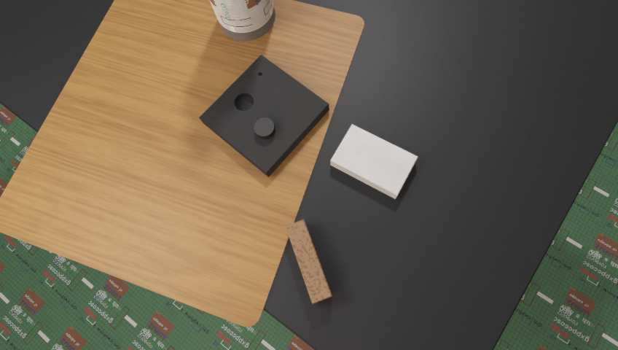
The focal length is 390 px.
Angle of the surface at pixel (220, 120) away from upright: 90°
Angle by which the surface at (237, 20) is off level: 90°
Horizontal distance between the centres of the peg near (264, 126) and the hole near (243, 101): 0.043m
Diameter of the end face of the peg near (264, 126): 0.021m
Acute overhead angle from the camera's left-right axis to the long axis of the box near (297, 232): 70°
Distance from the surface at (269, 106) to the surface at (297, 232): 0.144m
